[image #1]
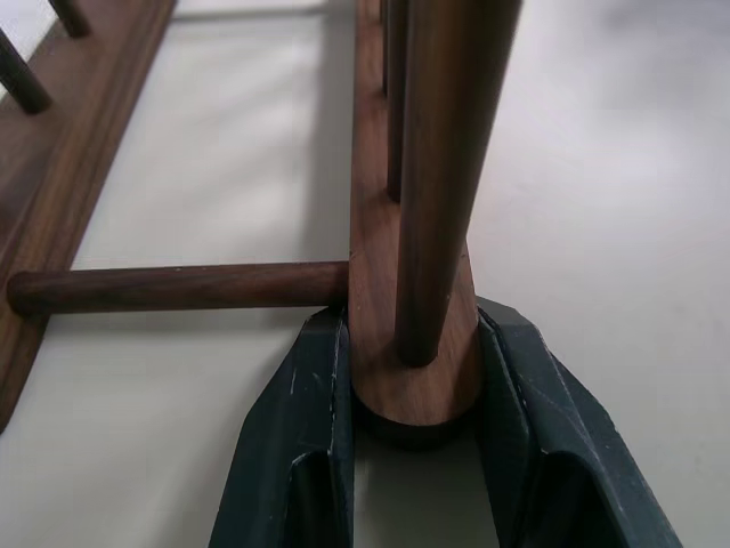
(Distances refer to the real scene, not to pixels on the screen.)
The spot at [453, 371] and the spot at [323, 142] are four inches apart.
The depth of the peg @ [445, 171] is two inches.
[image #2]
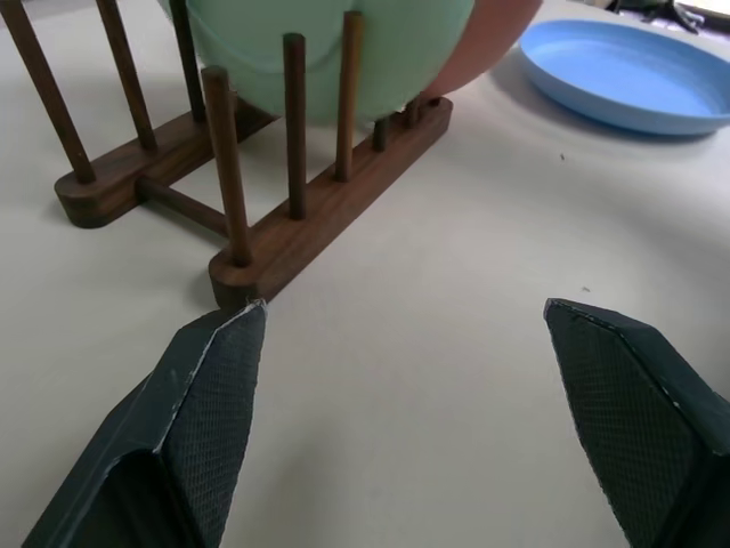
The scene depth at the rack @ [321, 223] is eight inches.
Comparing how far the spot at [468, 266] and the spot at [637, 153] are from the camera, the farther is the spot at [637, 153].
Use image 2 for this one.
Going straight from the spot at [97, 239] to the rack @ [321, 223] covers four inches.
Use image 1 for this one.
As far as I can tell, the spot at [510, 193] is five inches from the camera.
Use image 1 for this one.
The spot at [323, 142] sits six inches from the camera.
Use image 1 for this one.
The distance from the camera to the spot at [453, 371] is three inches.
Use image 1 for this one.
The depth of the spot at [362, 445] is four inches.
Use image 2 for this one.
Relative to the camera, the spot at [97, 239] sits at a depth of nine inches.
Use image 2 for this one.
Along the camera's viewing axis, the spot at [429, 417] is seven inches out.
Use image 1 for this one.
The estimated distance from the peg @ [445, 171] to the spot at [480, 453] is two inches.
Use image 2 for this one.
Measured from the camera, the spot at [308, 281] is eight inches away.
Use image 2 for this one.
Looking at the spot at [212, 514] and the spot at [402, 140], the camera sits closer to the spot at [212, 514].
